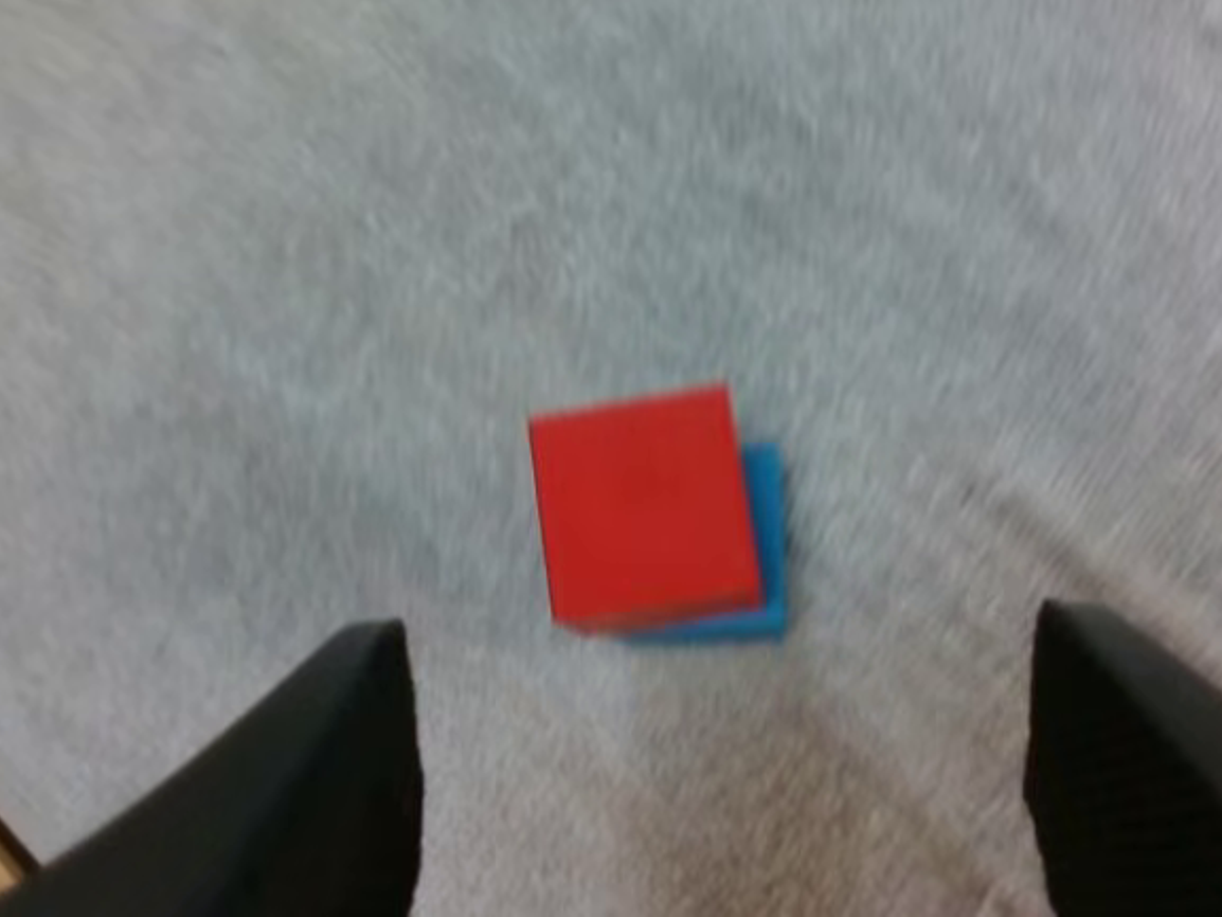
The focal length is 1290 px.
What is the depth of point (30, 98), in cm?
36.0
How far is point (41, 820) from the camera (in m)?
0.312
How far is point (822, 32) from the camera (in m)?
0.337
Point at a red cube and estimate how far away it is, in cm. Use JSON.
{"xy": [642, 505], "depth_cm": 25.6}
